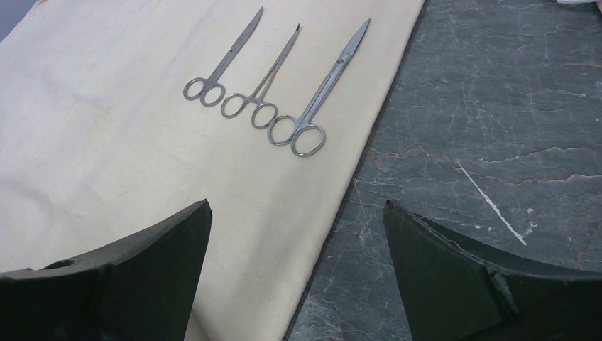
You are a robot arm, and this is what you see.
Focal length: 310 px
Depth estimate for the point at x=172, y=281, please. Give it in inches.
It's 4.1in away.
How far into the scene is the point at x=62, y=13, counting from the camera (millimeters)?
Looks like 477mm.
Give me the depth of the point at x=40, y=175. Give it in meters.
0.332m.
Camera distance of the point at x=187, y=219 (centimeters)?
11.8cm, roughly.
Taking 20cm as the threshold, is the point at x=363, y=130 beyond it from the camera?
yes
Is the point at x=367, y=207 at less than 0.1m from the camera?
no
